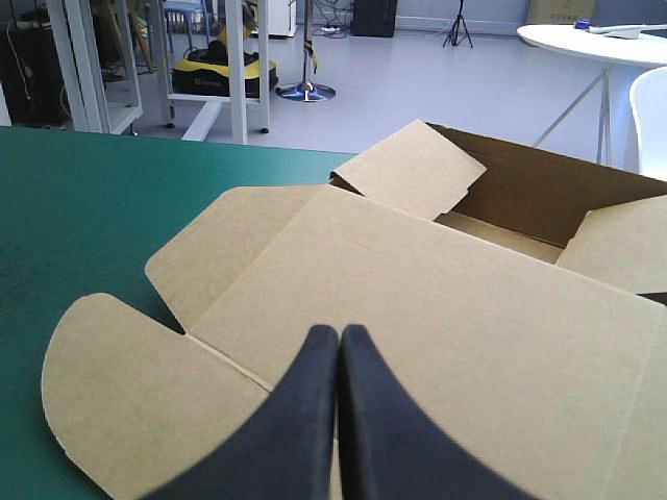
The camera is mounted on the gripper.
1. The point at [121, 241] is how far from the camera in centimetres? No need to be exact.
53 cm
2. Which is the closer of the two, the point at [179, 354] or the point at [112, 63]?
The point at [179, 354]
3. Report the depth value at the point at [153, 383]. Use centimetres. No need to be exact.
36 cm
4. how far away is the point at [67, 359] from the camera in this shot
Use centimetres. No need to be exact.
37 cm
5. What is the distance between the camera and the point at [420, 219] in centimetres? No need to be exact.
42 cm
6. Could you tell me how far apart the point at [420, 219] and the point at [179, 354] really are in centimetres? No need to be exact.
21 cm
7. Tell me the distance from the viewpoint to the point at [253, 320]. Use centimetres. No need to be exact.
38 cm
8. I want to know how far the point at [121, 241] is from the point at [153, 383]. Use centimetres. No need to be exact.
22 cm
